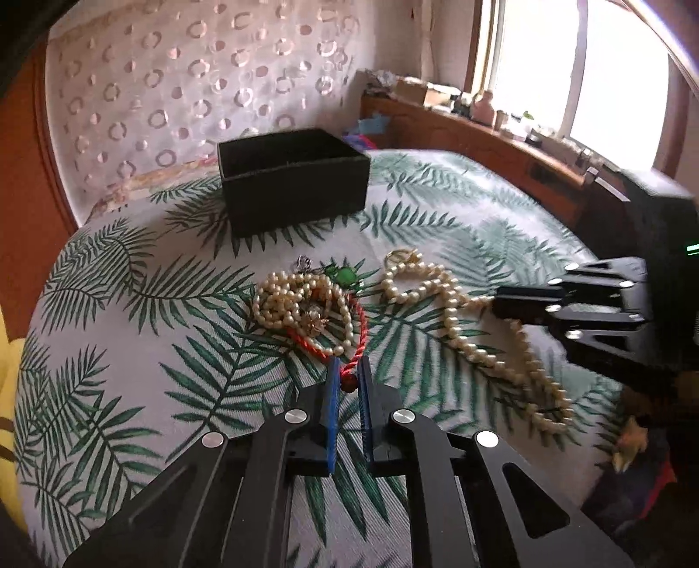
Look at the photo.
[request] At what distance from the camera does the open black box located at (293,179) appear? Measure in centimetres. Tell me briefly.
[reply] Approximately 19.5 cm.
[request] Measure the open black box located at (293,179) to the wooden sideboard located at (481,144), straight line. Measure in centimetres. Tell me briefly.
[reply] Straight line: 140.3 cm.
[request] Tell me the distance between the camera and the wooden sideboard located at (481,144). Measure in centimetres. Tell me briefly.
[reply] That's 114.0 cm.
[request] Which has more distance from the camera: pixel (542,274) or pixel (280,373)? Tell me briefly.
[reply] Pixel (542,274), by depth.
